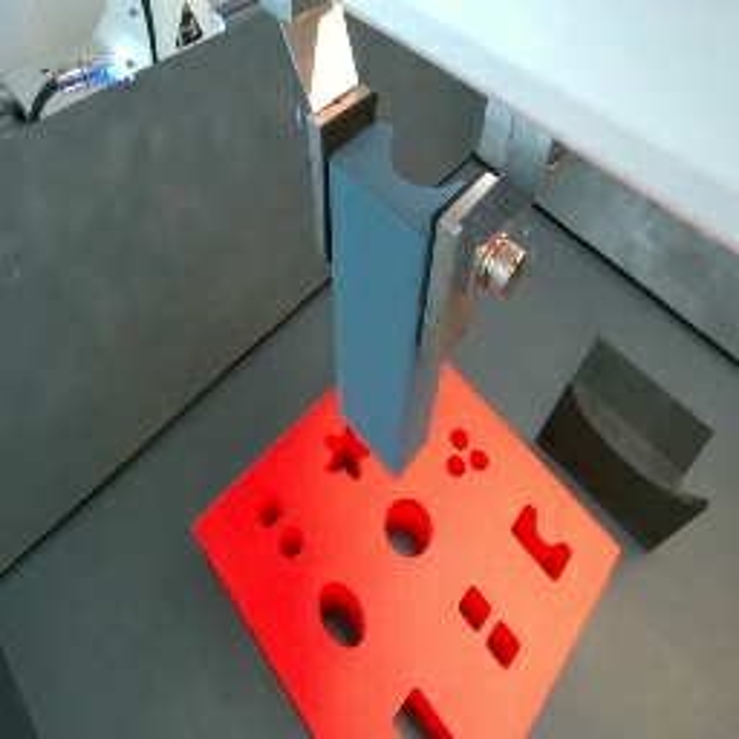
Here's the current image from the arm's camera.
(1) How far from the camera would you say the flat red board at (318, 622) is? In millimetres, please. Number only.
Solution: 303
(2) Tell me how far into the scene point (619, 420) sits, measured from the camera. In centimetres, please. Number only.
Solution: 44.8
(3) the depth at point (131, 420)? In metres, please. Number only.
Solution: 0.390
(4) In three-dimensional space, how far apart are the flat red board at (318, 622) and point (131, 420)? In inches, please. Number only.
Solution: 8.4
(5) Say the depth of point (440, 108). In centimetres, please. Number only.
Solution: 55.2
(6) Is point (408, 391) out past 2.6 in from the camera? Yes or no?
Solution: Yes.
